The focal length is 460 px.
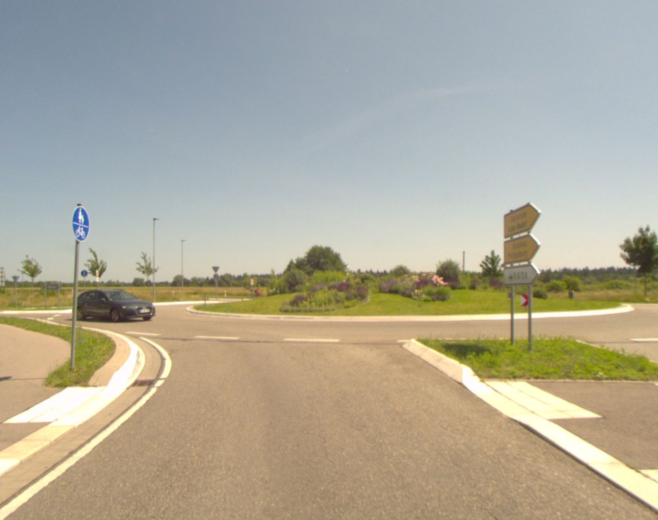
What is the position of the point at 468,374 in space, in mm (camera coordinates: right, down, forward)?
(2174, 1824, 7375)

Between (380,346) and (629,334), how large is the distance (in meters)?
7.99

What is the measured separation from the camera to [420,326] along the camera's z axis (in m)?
16.9

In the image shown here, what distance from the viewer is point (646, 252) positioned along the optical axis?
43.6 metres

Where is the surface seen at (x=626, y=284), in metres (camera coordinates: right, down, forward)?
(42.24, 3.71, 69.37)

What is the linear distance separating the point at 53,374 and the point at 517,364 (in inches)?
334

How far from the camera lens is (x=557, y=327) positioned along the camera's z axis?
1625 centimetres

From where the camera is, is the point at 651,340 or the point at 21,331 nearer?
the point at 651,340

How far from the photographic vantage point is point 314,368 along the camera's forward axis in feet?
29.0

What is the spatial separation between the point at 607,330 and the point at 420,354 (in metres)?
9.01

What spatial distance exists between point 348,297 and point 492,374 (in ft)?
54.7

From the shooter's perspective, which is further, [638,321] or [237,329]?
[638,321]

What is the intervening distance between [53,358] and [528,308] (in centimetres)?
1930

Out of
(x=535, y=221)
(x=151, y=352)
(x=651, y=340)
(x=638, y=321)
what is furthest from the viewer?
(x=638, y=321)

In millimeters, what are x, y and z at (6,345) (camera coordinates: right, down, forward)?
(-9351, 2477, 12640)

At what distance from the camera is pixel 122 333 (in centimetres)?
1540

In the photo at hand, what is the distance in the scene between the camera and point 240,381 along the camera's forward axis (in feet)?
25.5

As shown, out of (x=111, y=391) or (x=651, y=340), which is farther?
(x=651, y=340)

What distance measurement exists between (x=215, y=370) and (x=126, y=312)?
12362mm

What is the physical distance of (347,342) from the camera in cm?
1246

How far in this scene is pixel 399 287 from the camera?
25842 mm

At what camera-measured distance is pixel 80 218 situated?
784 cm

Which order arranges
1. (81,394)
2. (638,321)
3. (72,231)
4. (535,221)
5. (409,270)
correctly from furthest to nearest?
(409,270), (638,321), (535,221), (72,231), (81,394)
